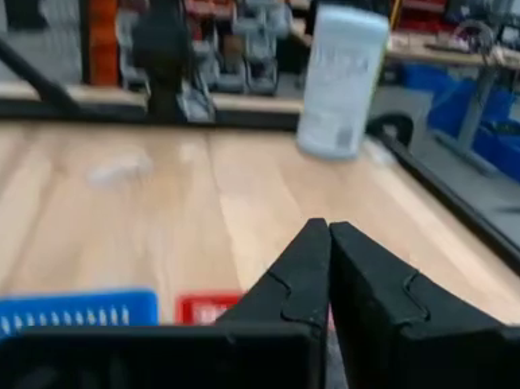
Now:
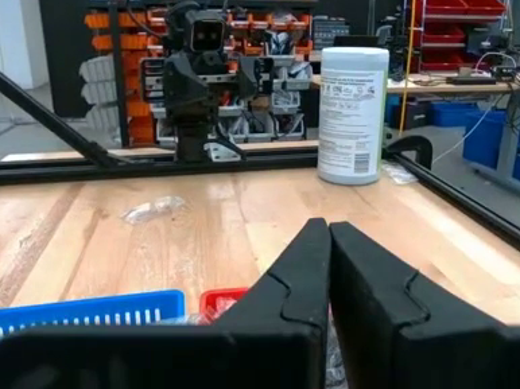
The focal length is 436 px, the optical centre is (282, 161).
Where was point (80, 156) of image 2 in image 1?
[36, 97]
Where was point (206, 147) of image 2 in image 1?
[180, 102]
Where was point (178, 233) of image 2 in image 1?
[146, 201]
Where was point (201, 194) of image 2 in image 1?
[172, 155]
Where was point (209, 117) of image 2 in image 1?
[184, 70]
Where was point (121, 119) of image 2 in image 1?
[83, 43]
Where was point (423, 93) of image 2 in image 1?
[401, 57]
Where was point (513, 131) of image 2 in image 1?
[480, 104]
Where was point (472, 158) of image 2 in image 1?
[435, 124]
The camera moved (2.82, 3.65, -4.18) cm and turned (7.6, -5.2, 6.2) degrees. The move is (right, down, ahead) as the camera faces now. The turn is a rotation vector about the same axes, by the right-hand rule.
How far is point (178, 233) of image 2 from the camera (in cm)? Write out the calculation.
Same point in image 1: (146, 201)
Lens distortion: small
Without the rotation = (146, 201) rotated by (-7.6, 5.2, -6.2) degrees = (194, 271)
Disparity in y = 271 - 233 = 38 px
Pixels from centre = 271 - 161 = 110 px
Depth = (focal length · move down - pixels from centre · move ahead) / disparity = (436 · 3.65 - 110 · (-4.18)) / 38 = (1591.4 - (-459.8)) / 38 = 2051.2 / 38 = 54.0 cm
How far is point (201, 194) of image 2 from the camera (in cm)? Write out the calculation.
Same point in image 1: (172, 155)
Lens distortion: small
Without the rotation = (172, 155) rotated by (-7.6, 5.2, -6.2) degrees = (216, 222)
Disparity in y = 222 - 194 = 28 px
Pixels from centre = 222 - 161 = 61 px
Depth = (focal length · move down - pixels from centre · move ahead) / disparity = (436 · 3.65 - 61 · (-4.18)) / 28 = (1591.4 - (-254.98)) / 28 = 1846.38 / 28 = 65.9 cm
